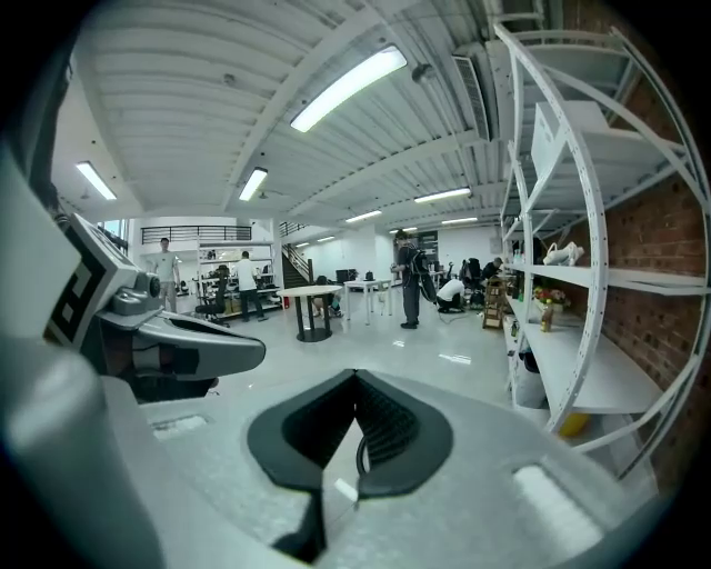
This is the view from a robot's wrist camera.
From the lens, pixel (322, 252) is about 5.1 meters away.
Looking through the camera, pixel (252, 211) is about 3.8 meters away.
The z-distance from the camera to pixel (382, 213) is 4.8 meters.
